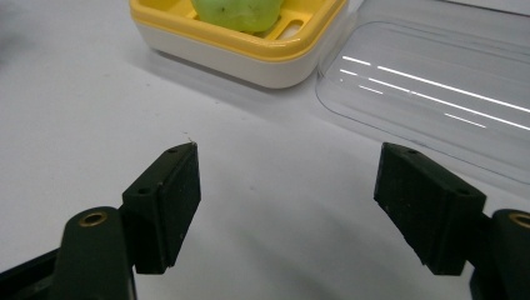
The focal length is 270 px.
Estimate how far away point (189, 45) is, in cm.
16.5
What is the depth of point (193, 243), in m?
0.122
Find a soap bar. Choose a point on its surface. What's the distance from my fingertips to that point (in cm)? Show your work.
Where the fingertips would meet: pixel (286, 165), depth ≈ 11.2 cm
Soap bar: pixel (249, 15), depth ≈ 16.6 cm
Ahead = object depth - fingertip depth = 16.6 - 11.2 = 5.4 cm
Right of the fingertips ≈ -1.8 cm
Down from the fingertips ≈ -8.9 cm
Distance = √(ahead² + right² + down²) = √(5.4² + (-1.8)² + (-8.9)²) = 10.6 cm
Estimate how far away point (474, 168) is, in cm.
12.9
